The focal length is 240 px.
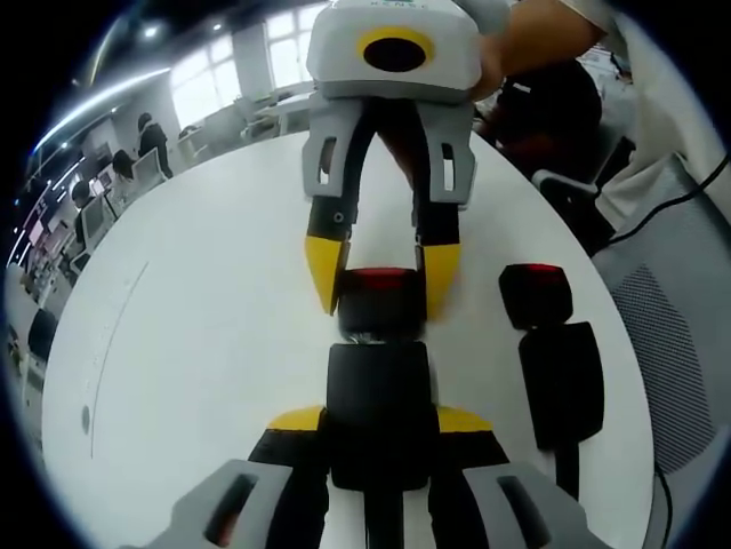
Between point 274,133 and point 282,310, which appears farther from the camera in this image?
point 274,133

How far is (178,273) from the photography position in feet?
0.68

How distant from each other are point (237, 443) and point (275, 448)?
7.8cm

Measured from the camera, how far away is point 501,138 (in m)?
0.65

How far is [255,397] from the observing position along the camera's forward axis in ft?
0.43

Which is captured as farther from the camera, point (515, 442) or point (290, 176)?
point (290, 176)

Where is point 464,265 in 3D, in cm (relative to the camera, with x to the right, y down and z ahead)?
(7.1, -2.1, 18.8)

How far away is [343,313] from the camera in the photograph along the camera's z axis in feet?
0.46

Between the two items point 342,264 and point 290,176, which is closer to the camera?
point 342,264

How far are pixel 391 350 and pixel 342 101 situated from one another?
13.7cm

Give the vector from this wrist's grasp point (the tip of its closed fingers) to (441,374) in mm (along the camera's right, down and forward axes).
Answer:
(35, -9, 21)

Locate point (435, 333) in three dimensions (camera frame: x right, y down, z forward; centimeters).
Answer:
(3.8, 2.7, 15.3)

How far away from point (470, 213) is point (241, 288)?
0.767 ft

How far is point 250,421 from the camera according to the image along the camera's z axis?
0.394 ft

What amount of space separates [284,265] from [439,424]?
172mm

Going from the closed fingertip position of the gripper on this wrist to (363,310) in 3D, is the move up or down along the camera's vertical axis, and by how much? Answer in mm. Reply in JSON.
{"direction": "up", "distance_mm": 48}

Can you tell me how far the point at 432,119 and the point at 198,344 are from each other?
0.739ft

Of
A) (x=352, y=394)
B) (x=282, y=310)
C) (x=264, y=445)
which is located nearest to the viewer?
(x=264, y=445)

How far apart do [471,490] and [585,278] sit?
0.755 feet

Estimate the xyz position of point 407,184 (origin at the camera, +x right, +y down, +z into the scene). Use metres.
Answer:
(0.037, -0.131, 0.274)

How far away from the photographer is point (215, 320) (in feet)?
0.55

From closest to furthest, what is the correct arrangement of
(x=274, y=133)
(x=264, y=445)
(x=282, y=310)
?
1. (x=264, y=445)
2. (x=282, y=310)
3. (x=274, y=133)

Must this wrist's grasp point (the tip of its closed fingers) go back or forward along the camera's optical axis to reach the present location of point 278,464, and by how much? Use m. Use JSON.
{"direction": "back", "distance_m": 0.058}

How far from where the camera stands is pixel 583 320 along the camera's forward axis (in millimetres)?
147

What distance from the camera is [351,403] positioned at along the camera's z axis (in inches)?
3.88

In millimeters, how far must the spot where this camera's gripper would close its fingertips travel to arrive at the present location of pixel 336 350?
38

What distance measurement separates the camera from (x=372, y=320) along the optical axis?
0.14 m
